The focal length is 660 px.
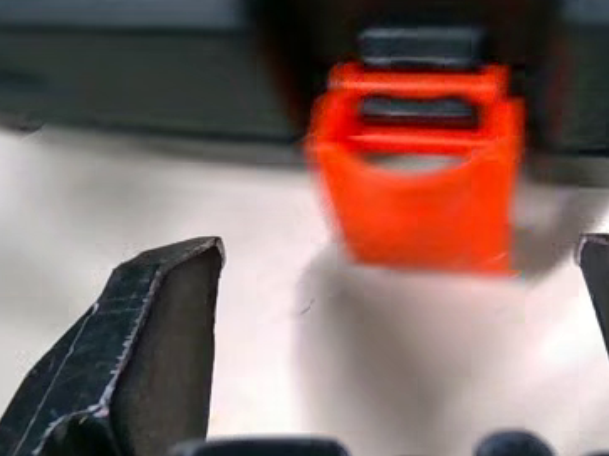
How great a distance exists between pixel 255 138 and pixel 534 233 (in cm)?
5.1

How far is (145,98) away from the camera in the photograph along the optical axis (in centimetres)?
9.4

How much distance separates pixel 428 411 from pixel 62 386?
0.215 feet

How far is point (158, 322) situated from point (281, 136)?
0.116 feet

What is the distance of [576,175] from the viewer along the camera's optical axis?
91 mm

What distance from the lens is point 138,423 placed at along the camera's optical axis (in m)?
0.066

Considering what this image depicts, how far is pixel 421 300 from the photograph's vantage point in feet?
0.382

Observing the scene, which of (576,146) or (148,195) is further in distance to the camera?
(148,195)

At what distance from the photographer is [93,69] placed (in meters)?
0.089

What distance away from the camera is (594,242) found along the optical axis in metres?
0.100

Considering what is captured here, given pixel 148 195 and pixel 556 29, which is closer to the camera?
pixel 556 29

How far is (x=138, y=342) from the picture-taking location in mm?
69

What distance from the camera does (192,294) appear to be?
0.295 feet

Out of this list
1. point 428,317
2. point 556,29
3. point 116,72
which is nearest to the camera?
point 556,29

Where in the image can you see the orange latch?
(416, 168)

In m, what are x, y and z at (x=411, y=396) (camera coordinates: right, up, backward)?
(0.018, -0.029, -0.111)

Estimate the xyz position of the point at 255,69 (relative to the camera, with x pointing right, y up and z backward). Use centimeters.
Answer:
(-0.6, 1.9, -8.2)

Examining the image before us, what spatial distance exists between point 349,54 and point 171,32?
24 mm
